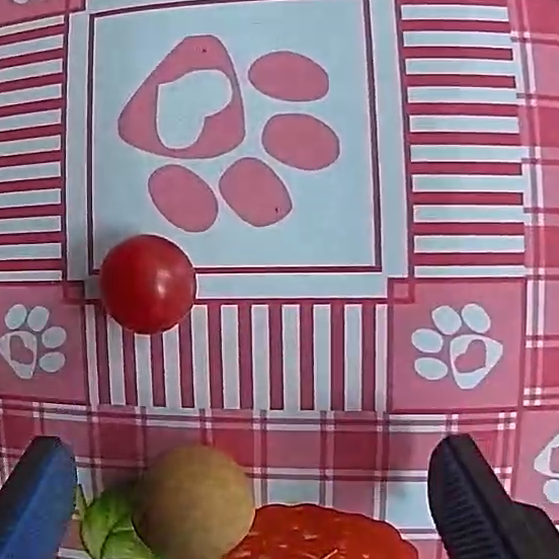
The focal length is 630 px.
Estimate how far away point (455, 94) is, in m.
0.12
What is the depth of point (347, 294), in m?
0.13
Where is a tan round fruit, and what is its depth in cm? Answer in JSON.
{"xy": [192, 503], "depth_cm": 11.8}
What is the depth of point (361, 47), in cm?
12.8
